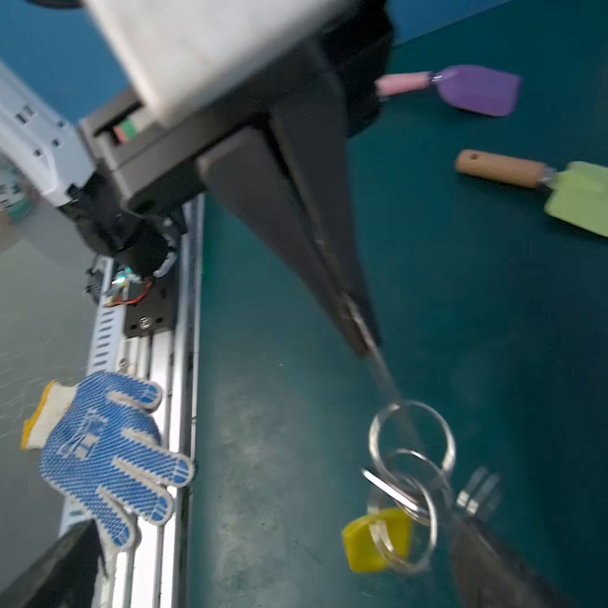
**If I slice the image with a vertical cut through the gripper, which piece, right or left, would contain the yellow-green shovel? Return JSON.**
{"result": "right"}

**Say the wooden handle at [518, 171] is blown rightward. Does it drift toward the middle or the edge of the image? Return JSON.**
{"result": "the edge"}

